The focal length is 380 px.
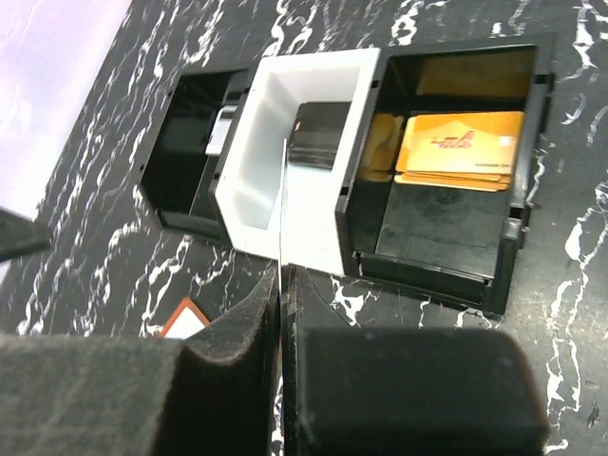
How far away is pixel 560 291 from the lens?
0.853 ft

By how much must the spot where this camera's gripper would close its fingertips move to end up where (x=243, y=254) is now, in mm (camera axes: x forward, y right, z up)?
(252, -57, -7)

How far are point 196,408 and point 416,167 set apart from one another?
31.2 cm

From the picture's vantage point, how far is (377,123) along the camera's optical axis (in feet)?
0.951

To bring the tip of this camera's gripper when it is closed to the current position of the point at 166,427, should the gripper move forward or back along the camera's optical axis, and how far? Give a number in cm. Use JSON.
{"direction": "back", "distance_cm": 11.7}

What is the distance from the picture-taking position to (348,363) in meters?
0.035

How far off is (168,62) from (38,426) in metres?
0.641

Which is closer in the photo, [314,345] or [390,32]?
[314,345]

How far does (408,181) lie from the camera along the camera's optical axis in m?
0.331

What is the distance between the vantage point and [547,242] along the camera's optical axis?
27.2 cm

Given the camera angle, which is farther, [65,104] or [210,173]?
[65,104]

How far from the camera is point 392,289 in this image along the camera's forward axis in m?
0.316

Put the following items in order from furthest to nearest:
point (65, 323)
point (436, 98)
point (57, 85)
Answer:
point (57, 85), point (65, 323), point (436, 98)

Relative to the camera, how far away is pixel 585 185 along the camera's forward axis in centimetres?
27.1

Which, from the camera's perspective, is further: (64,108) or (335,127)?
(64,108)

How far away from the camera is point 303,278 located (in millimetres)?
126

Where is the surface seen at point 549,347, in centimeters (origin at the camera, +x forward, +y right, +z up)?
(25.4, 16.8, -7.9)

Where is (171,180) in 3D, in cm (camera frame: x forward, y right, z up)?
(42.4, -15.1, 5.9)

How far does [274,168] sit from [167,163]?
129 mm

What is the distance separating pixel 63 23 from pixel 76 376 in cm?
80.5

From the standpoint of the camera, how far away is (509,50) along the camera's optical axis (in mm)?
253

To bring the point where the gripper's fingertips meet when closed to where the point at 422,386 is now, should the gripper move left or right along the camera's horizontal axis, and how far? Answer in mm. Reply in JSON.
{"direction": "right", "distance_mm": 18}

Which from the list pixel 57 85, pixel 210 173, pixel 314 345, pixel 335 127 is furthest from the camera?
pixel 57 85

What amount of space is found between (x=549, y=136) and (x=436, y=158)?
0.281 ft

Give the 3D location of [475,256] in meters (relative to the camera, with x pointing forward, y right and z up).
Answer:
(0.292, 0.134, -0.019)

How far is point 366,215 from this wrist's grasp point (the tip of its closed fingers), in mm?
164

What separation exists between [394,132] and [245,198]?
146mm
